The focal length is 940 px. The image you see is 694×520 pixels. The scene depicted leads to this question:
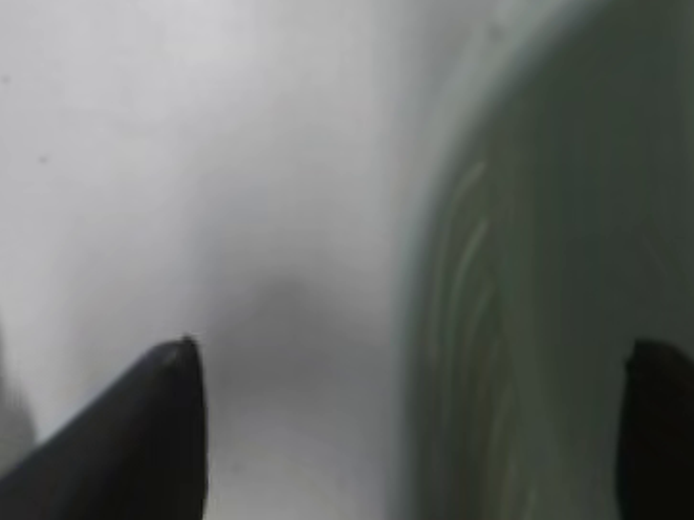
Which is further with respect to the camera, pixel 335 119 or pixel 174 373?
pixel 335 119

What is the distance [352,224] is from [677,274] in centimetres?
5.5

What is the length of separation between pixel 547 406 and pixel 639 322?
0.021 m

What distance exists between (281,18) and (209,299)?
0.048 metres

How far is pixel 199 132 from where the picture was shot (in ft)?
0.498

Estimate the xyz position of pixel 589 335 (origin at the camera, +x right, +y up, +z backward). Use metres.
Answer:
(0.041, -0.013, -0.158)

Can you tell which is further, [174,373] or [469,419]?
[469,419]

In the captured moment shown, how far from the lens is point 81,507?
0.084 m

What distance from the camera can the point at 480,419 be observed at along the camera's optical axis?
162 millimetres

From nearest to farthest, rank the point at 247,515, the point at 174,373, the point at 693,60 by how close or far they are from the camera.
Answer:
the point at 174,373, the point at 693,60, the point at 247,515

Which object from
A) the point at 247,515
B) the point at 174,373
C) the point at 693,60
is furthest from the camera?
the point at 247,515

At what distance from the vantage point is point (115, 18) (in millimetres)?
147

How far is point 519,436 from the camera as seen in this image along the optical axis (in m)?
0.162

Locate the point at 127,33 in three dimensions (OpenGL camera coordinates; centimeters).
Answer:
(-3.5, 3.6, -14.7)

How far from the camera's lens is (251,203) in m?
0.155

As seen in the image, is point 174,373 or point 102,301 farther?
point 102,301

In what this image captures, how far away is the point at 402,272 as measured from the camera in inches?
6.19

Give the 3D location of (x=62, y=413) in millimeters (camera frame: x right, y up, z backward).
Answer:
(-49, -26, -168)

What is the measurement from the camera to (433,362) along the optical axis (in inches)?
6.33

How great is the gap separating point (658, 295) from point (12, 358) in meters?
0.109

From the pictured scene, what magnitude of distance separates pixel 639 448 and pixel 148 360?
5.9 centimetres

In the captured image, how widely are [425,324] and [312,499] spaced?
0.124 feet

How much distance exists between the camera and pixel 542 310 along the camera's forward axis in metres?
0.156
